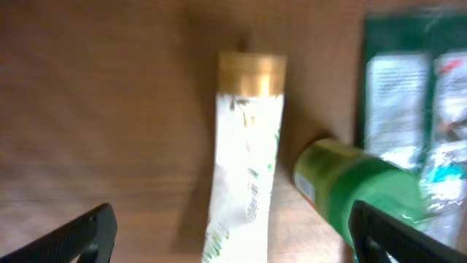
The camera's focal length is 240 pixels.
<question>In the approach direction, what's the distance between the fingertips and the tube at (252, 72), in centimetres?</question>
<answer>The approach depth from the fingertips to the tube at (252, 72) is about 9.0 cm.</answer>
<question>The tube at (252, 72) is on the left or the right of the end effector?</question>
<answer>To line up with the tube at (252, 72), the gripper must shift right.</answer>
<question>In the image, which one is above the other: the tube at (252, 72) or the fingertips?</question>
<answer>In the image, the tube at (252, 72) is above the fingertips.</answer>
